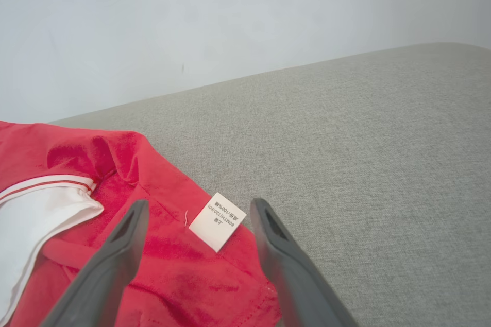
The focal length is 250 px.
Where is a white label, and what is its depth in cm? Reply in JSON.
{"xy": [220, 217], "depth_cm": 17.1}
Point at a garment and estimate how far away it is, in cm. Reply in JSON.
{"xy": [200, 308], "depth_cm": 13.8}
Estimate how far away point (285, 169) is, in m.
0.213
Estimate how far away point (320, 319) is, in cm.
6.2
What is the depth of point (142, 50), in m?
0.556
